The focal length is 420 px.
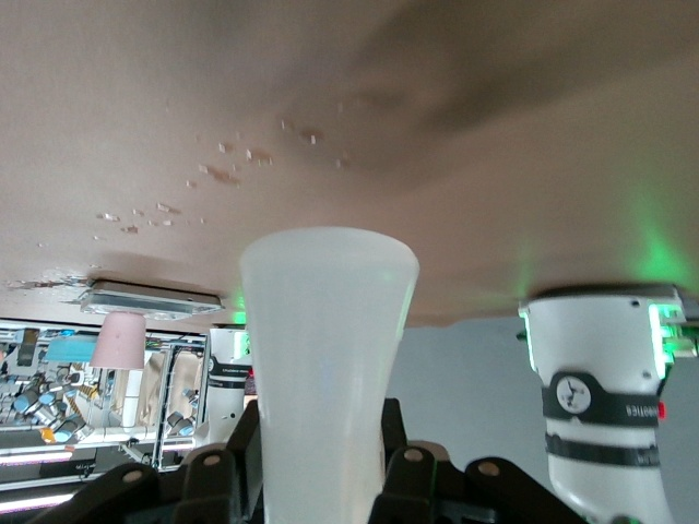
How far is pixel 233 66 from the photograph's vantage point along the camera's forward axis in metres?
0.15

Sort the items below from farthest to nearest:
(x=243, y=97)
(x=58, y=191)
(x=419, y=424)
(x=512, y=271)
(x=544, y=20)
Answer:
(x=419, y=424) > (x=512, y=271) > (x=58, y=191) > (x=243, y=97) > (x=544, y=20)

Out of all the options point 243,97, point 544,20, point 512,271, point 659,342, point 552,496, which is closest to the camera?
point 552,496

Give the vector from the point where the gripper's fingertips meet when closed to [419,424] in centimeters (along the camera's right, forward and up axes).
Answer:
(28.2, 152.3, -58.3)

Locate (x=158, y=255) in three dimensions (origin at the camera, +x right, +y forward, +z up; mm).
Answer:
(-207, 450, 8)

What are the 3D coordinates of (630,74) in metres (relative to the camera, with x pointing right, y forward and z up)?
(0.096, 0.144, 0.065)

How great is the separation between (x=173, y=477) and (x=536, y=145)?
19.1 centimetres

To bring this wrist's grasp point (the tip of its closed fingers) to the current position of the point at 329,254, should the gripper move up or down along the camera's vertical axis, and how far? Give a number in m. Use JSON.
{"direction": "up", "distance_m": 0.063}

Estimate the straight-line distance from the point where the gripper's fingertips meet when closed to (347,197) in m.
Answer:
0.14

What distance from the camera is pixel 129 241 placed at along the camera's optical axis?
400mm

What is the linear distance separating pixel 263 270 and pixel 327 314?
1.18 inches

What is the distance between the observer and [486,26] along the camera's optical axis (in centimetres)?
12.7

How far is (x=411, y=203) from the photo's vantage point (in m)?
0.27

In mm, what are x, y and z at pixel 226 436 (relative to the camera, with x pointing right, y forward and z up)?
(-366, 1224, -502)

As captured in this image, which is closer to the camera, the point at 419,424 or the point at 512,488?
the point at 512,488

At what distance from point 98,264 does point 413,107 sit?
481mm

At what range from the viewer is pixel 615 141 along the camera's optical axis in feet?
0.61

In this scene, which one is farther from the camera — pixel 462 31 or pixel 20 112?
pixel 20 112

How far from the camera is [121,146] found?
0.21 metres

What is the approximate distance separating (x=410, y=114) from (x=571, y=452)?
0.45 metres

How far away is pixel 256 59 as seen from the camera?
0.480 ft

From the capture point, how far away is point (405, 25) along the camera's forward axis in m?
0.13

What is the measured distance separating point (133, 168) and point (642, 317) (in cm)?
50.9

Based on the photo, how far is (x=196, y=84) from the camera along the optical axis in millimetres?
162

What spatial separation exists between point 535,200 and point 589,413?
0.32 metres

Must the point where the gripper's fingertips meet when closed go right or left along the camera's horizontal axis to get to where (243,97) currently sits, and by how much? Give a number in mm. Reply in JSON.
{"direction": "left", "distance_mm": 33}

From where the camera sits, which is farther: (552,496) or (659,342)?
(659,342)
